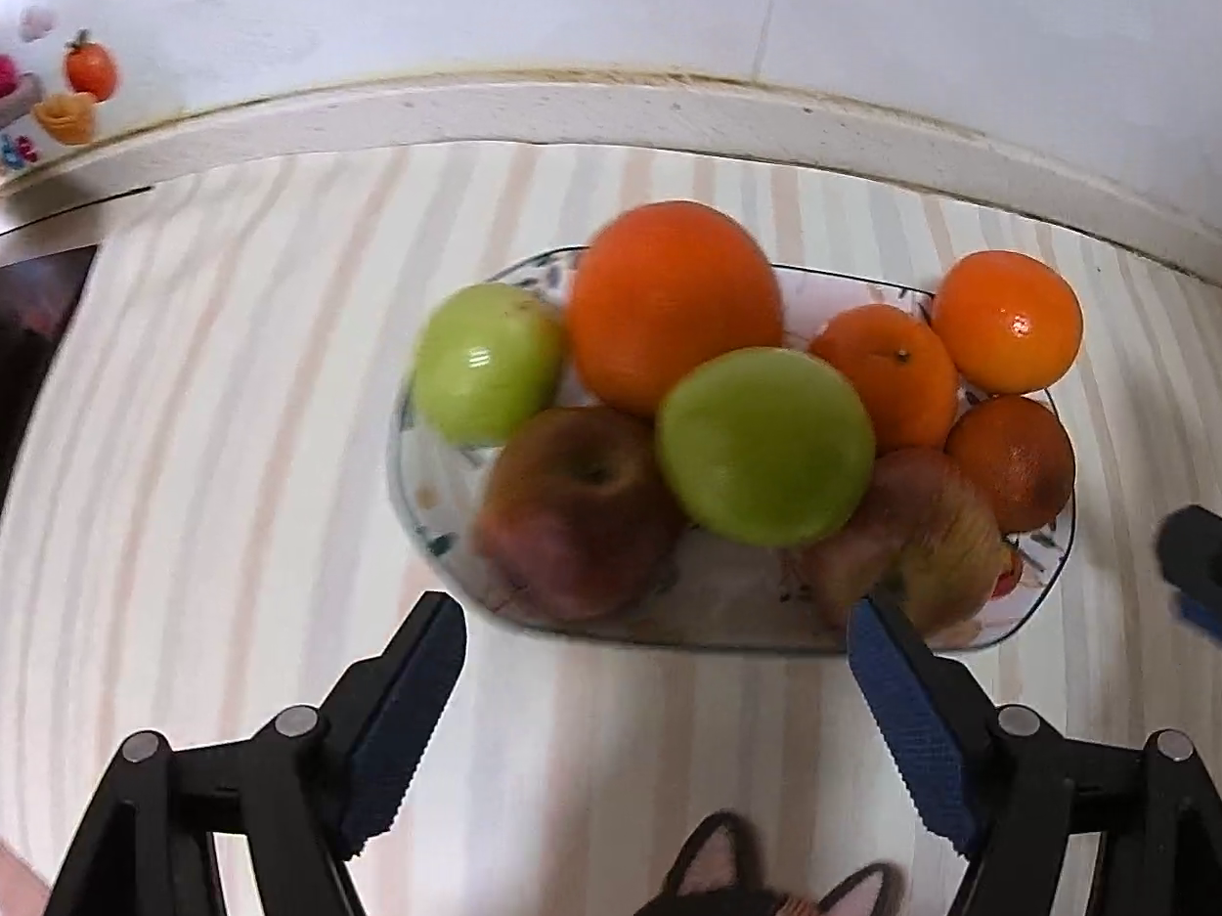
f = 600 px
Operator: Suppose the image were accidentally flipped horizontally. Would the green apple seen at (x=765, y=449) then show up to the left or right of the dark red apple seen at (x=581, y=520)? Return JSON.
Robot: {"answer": "left"}
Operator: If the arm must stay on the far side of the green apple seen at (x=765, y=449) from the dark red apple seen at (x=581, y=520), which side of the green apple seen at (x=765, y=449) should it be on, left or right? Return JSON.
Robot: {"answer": "right"}
